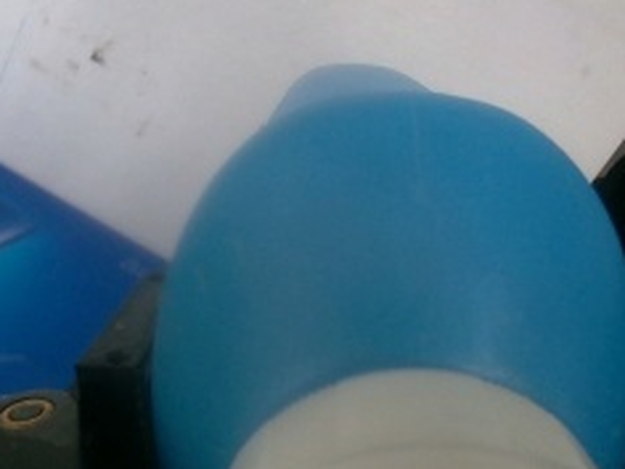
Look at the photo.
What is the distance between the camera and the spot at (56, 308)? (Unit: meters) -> 0.228
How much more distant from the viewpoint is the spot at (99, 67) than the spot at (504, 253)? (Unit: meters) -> 0.232
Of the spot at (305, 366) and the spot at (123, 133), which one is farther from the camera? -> spot at (123, 133)
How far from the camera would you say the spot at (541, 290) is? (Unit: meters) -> 0.068
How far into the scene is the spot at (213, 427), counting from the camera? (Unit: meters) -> 0.067
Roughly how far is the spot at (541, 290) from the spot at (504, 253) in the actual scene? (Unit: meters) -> 0.006
